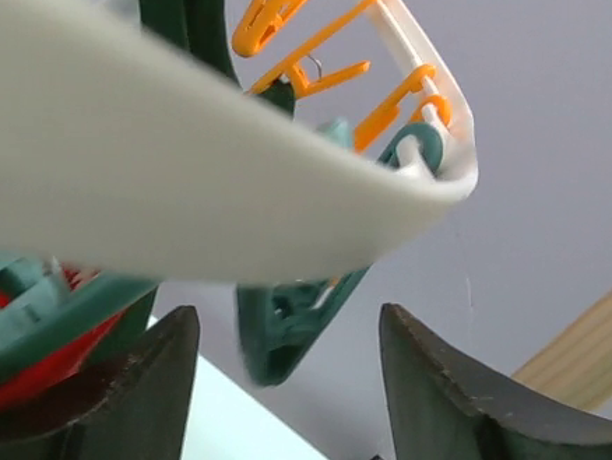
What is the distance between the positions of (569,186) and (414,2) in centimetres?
21.6

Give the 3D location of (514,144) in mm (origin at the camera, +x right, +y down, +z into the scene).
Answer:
(189, -78, 504)

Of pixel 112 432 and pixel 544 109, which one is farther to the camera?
pixel 544 109

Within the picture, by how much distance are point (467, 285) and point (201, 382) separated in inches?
11.60

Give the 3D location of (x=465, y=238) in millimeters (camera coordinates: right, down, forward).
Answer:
(156, 7, 542)

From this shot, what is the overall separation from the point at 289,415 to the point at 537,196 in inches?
14.20

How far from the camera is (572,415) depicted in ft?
0.254

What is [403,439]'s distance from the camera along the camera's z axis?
4.76 inches

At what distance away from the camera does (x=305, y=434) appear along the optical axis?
2.081ft

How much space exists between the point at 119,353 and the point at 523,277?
0.497m

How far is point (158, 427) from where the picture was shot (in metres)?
0.107

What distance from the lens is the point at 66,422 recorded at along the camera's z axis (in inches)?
2.83

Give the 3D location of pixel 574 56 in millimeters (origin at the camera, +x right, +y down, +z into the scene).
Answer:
(226, -146, 471)

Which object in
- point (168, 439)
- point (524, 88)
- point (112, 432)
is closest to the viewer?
point (112, 432)

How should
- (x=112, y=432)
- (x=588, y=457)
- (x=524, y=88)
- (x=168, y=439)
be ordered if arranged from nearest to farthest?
(x=588, y=457), (x=112, y=432), (x=168, y=439), (x=524, y=88)

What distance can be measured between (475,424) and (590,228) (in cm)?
49.6

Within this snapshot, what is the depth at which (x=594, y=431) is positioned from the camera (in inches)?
2.58

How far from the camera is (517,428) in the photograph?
68 millimetres

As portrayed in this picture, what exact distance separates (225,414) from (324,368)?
0.420 ft

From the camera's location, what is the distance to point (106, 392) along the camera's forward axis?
0.285ft

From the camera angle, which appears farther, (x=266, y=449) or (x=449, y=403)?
(x=266, y=449)

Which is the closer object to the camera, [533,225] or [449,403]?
[449,403]

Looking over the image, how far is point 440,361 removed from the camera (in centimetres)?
10.3
